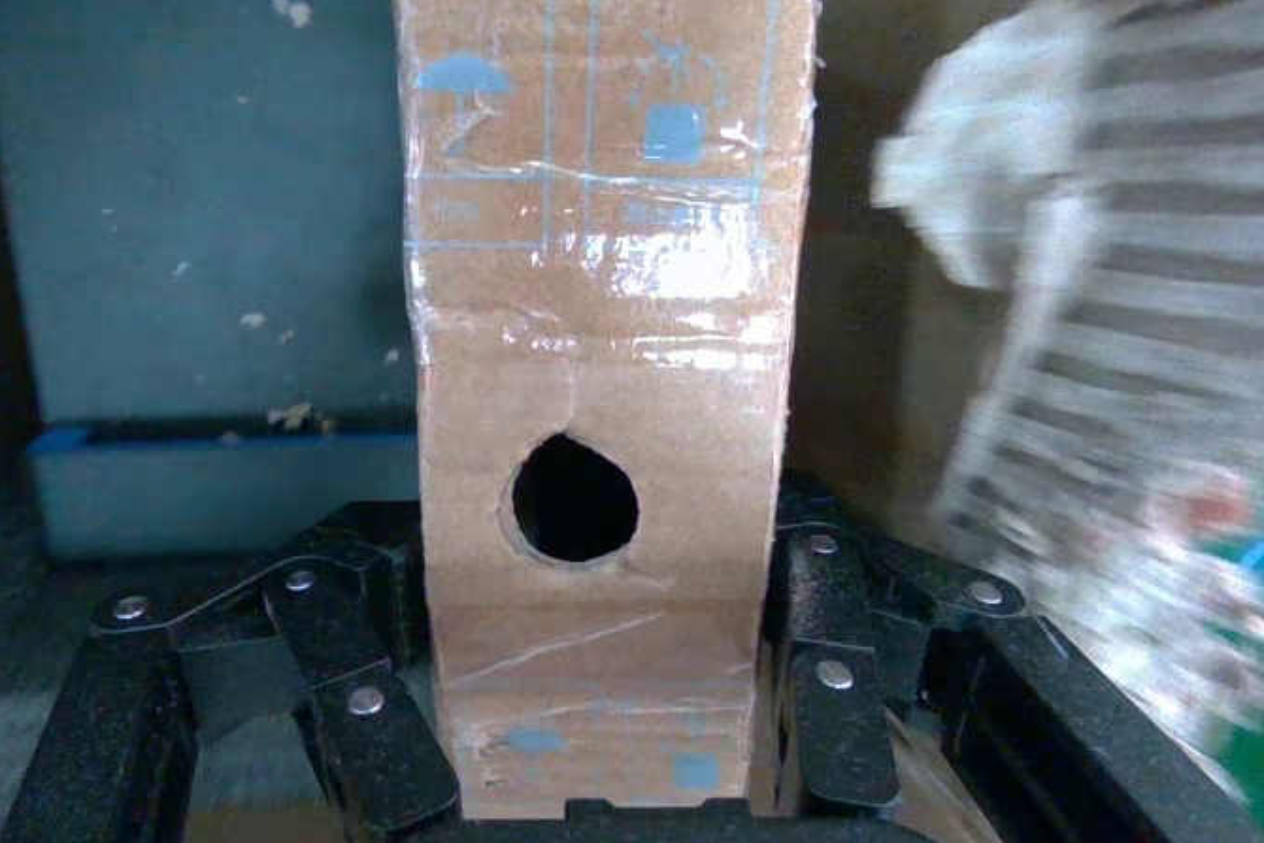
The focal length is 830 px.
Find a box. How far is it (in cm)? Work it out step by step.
Location: (598, 374)
Edges: (419, 393), (787, 393)
Span in pixels = 787 - 419 = 368 px
Real span: about 4.8 cm
Depth = focal length * real span / span in pixels = 830 * 4.8 / 368 = 10.8 cm
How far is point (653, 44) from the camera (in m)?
0.095
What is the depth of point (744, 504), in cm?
11.3
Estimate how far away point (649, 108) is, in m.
0.097
